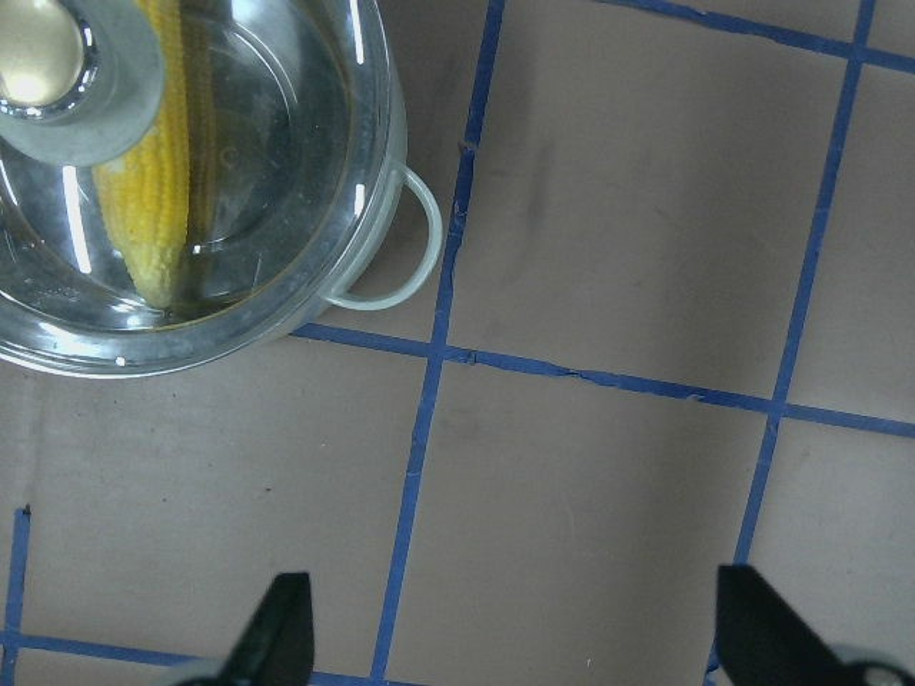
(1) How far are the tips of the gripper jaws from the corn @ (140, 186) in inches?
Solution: 10.6 in
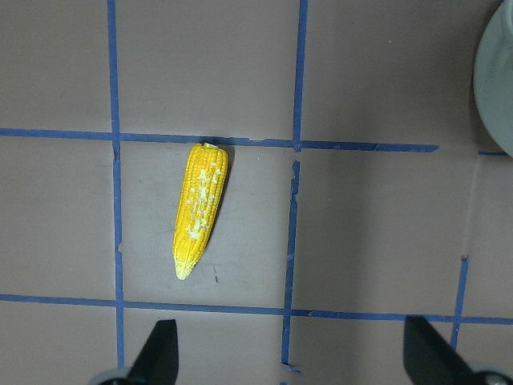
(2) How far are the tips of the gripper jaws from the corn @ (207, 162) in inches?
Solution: 12.5 in
